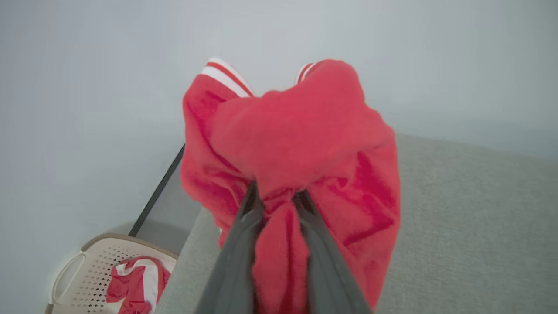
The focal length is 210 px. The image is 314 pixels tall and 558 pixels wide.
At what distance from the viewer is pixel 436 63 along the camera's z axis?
0.331 meters

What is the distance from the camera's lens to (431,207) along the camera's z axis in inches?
10.61

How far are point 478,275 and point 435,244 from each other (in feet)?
0.160

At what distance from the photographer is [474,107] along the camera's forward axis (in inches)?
14.28

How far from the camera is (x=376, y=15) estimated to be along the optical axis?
0.310 meters

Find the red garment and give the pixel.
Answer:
(300, 135)

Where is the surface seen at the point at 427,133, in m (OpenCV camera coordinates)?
(0.309, -0.038, 0.437)

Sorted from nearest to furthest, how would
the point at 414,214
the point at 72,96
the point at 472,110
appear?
the point at 414,214 → the point at 472,110 → the point at 72,96

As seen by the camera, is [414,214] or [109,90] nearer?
[414,214]

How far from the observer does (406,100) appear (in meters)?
0.397

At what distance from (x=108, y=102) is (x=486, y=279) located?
768 mm

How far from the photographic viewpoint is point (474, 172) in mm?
298

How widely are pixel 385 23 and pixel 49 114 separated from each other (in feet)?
2.172

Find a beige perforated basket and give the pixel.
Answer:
(87,265)

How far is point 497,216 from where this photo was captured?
25.6 centimetres

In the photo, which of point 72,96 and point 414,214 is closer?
point 414,214

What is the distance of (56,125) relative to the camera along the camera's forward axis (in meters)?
0.447

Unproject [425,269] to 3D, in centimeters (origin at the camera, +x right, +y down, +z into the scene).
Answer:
(16.0, 12.7, 22.6)

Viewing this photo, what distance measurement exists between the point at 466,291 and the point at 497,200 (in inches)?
5.48
